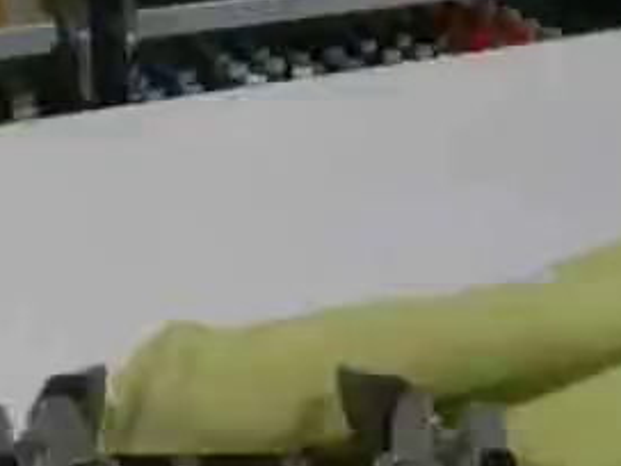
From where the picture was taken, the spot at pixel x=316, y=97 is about 22.1 in away.
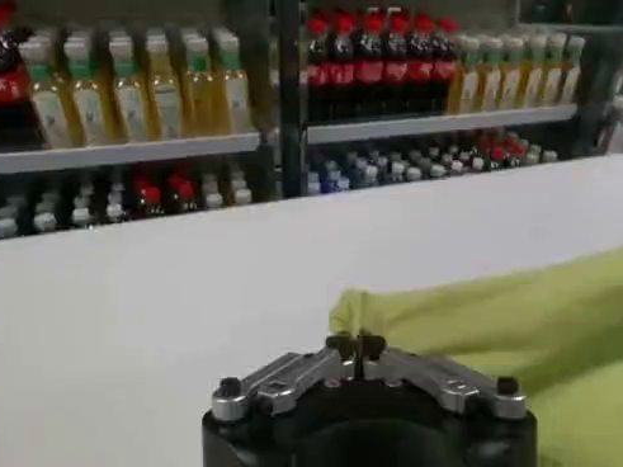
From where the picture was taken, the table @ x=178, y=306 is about 13.3 in away.
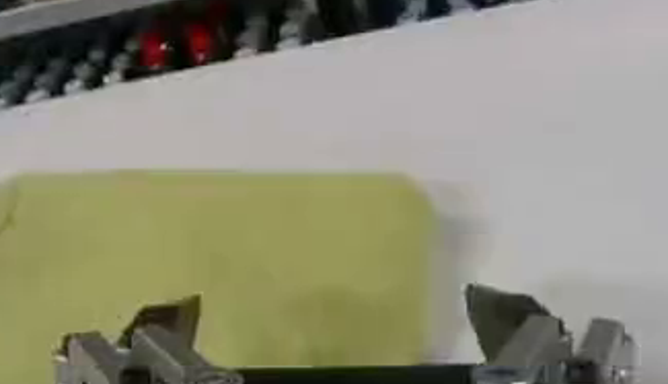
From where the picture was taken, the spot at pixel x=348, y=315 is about 10.7 in away.
